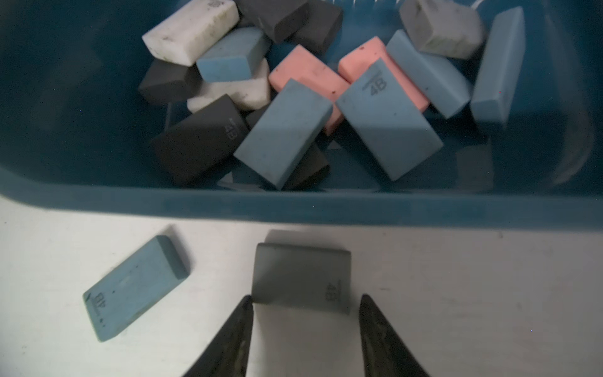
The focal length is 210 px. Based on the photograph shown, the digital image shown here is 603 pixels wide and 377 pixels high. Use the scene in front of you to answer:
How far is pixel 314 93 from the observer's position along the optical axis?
9.5 cm

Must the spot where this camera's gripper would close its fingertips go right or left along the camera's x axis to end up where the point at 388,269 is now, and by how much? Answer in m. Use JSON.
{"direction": "right", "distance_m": 0.039}

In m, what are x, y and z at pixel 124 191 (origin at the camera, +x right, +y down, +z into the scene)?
(-0.040, 0.001, 0.046)

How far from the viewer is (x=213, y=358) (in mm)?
62

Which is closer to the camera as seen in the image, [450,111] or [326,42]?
[450,111]

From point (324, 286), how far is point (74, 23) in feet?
0.481

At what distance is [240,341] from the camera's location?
0.235ft

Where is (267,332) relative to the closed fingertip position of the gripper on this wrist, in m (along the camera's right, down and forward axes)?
(-0.018, 0.012, 0.003)

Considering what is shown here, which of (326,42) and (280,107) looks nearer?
(280,107)

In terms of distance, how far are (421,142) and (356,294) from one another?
0.225 feet

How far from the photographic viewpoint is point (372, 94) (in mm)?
89

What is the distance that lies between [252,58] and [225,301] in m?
0.109

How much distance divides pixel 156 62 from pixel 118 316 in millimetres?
115

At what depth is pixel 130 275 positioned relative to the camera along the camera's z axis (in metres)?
0.101

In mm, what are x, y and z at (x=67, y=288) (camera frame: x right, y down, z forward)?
(-127, 51, 113)

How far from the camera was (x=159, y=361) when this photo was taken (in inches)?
3.99

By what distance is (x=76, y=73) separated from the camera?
0.087m

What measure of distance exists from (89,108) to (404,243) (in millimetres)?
150

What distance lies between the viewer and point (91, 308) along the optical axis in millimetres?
100

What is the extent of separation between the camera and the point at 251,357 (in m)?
0.097

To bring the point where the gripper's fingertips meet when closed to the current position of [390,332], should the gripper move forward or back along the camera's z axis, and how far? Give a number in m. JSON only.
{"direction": "back", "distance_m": 0.023}

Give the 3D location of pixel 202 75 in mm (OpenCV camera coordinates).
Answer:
(-48, -49, 99)

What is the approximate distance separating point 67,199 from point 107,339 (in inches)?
3.57

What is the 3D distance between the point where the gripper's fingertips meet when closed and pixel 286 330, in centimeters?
1.4
